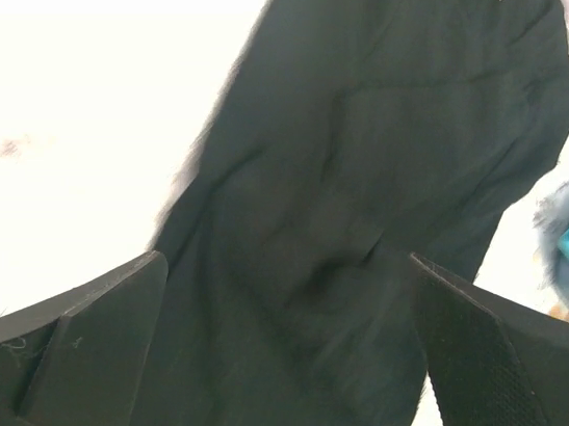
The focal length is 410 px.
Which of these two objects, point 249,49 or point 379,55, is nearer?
point 249,49

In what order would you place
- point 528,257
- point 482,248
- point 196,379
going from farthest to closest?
point 528,257, point 482,248, point 196,379

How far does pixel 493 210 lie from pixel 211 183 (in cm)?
24.5

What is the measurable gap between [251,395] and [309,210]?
126 mm

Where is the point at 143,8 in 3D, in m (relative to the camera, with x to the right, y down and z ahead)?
(-0.064, -0.093, 0.184)

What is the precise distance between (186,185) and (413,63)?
0.17 m

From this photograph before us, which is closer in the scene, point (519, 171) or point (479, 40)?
point (479, 40)

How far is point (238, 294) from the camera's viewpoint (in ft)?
0.80

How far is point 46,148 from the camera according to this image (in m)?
0.18

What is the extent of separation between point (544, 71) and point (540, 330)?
0.36m

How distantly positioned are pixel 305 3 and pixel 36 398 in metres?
0.22

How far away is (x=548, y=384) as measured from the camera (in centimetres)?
6.7

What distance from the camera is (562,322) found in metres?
0.09

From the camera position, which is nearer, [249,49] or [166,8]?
[166,8]

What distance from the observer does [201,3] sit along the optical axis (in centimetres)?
19.6

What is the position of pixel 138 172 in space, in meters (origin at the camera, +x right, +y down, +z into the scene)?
(-0.071, -0.020, 0.199)

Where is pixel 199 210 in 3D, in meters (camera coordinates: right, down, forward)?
(-0.046, -0.001, 0.219)

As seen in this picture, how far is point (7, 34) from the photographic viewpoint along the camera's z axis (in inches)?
6.36

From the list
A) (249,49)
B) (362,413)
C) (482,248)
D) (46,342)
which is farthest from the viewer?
(482,248)

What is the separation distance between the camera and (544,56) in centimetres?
34.8

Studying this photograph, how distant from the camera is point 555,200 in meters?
0.41

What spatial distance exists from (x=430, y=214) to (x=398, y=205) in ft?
0.12

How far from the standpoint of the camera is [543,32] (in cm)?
34.0
